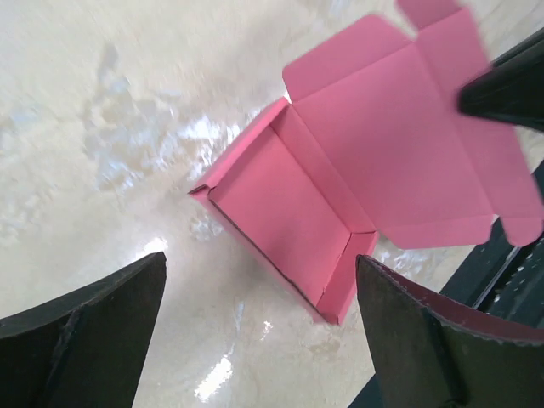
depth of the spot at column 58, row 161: 25.3 centimeters.
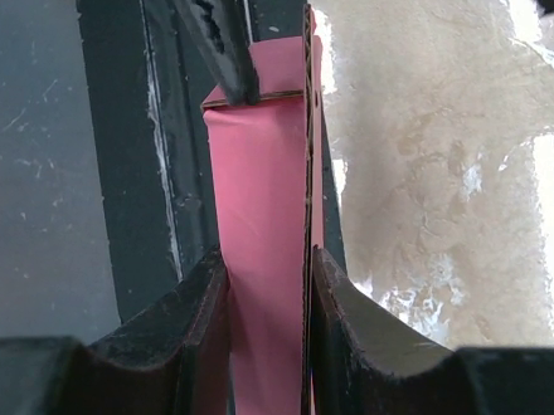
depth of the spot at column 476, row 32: 25.1 centimeters.
